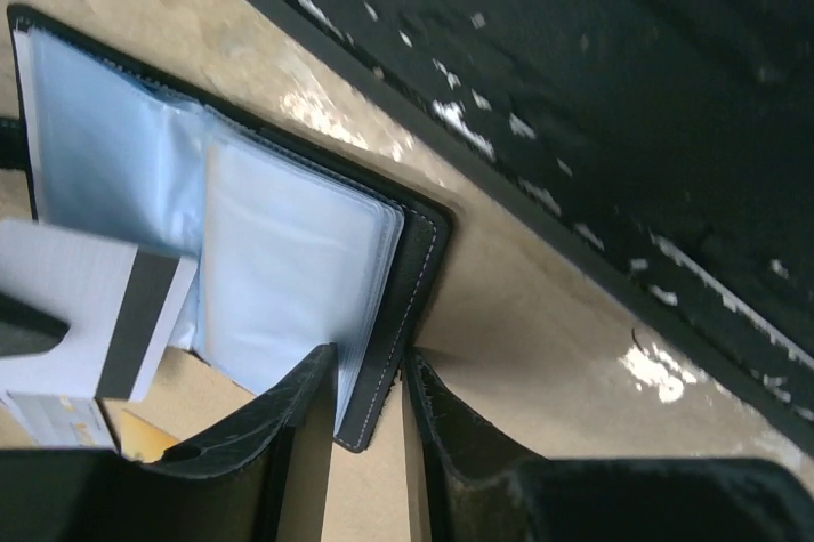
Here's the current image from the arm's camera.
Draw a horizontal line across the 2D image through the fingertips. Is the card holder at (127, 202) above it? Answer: yep
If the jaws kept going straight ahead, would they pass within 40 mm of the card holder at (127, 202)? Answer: nope
